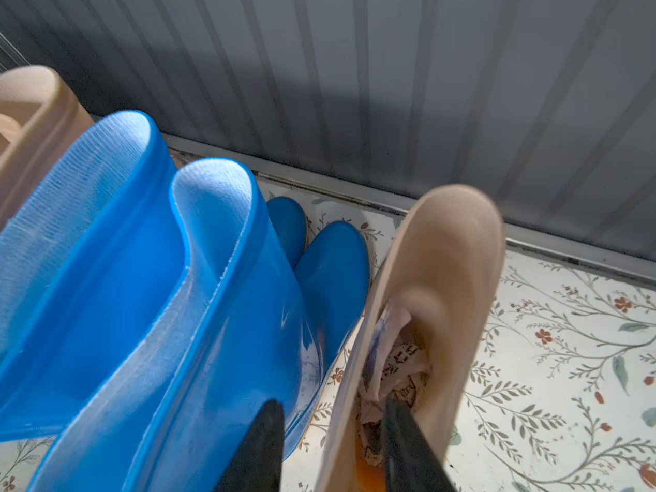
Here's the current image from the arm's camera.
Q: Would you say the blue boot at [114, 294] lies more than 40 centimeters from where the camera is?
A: nope
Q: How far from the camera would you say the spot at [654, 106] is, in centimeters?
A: about 25.4 centimeters
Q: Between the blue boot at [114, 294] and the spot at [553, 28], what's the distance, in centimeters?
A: about 32.2 centimeters
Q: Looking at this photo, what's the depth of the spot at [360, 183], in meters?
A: about 0.499 meters
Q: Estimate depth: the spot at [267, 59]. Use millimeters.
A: about 362 millimeters
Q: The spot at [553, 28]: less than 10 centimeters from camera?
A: nope
